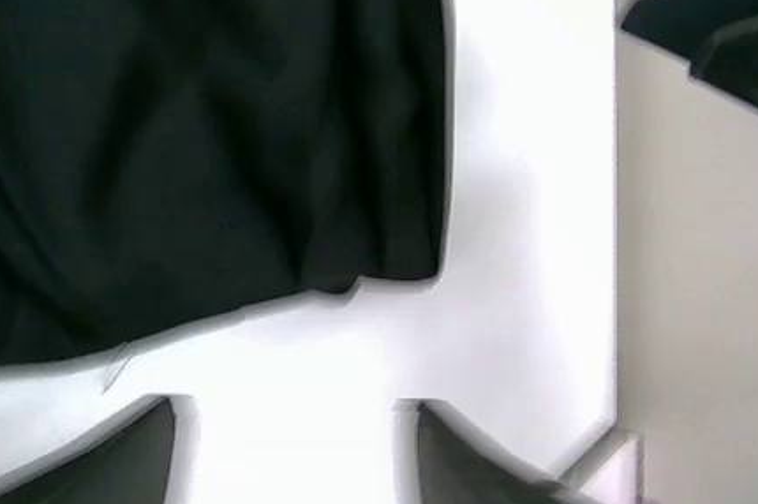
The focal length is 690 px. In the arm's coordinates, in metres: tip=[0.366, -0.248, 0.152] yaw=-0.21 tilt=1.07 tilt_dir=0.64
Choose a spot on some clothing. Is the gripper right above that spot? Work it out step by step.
Clothing: pixel (85, 129)
Going straight down, the gripper lands at: (2, 341)
Error right in the picture ≈ 0.028 m
Error up in the picture ≈ 0.071 m
Picture right, in the arm's axes = (cos(yaw), sin(yaw)) = (cos(-0.21), sin(-0.21)) = (0.978, -0.208)
Picture up, in the arm's axes = (-sin(yaw), cos(yaw)) = (0.208, 0.978)
Move = error right * picture right + error up * picture up = 0.028 * (0.978, -0.208) + 0.071 * (0.208, 0.978) = (0.042, 0.064) m
Target = tip + move = (0.366, -0.248) + (0.042, 0.064) = (0.408, -0.184) m
Length of the move = sqrt(0.042^2 + 0.064^2) = 0.077 m
Lined up (within 0.02 m)? 0.077 >= 0.02, so no
